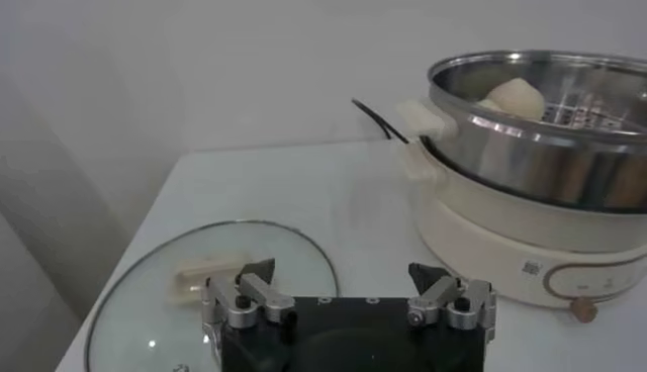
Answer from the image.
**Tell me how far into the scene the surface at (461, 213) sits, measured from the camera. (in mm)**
Close to 388 millimetres.

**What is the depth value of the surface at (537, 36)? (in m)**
Somewhere near 0.65 metres.

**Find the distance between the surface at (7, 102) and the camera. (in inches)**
It's about 24 inches away.

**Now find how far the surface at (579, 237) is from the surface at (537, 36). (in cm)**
50 centimetres or so.

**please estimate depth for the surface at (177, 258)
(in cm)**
The surface at (177, 258) sits about 45 centimetres away.

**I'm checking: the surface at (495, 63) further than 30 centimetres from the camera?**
Yes

